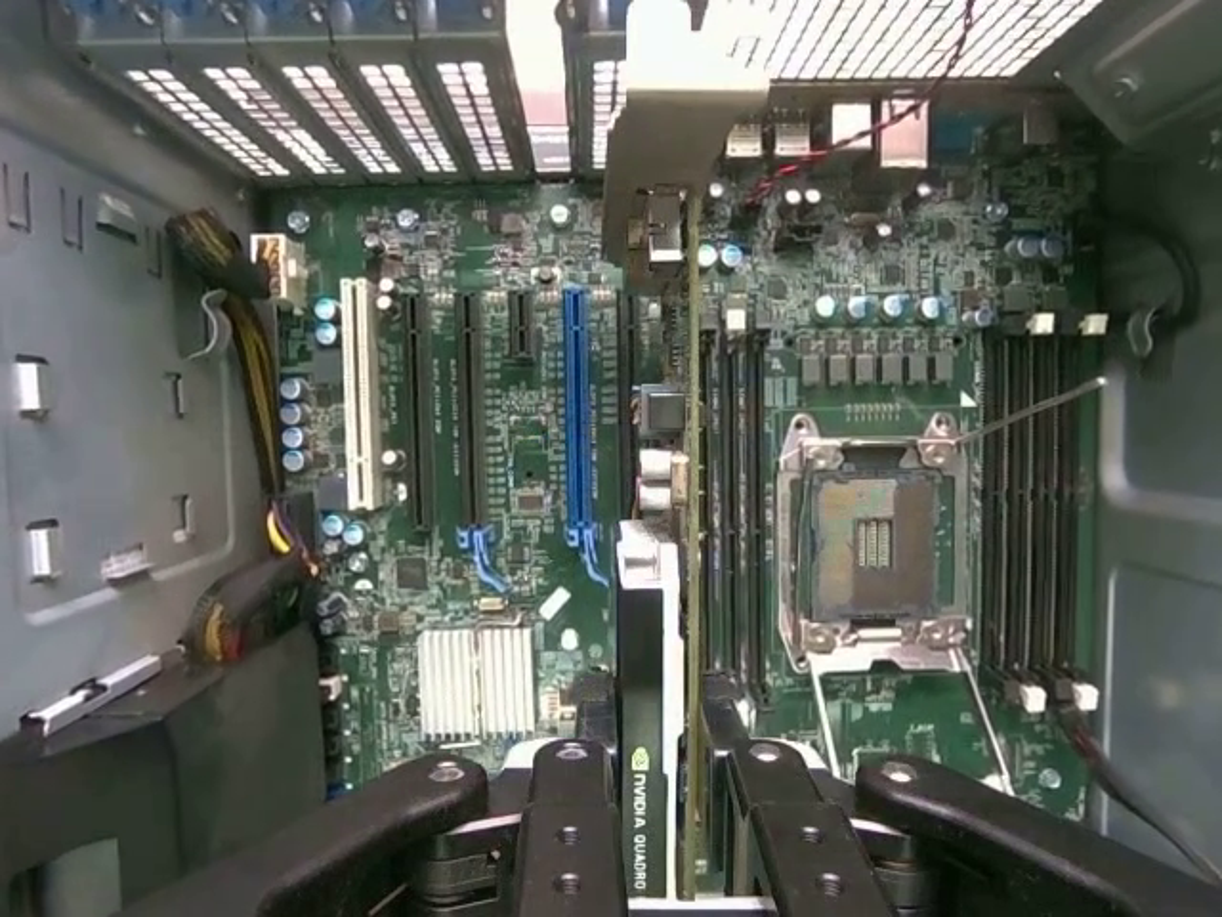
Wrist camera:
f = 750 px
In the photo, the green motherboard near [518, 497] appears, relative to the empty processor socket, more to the left.
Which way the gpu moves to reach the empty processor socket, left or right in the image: right.
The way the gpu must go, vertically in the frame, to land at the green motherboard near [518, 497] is up.
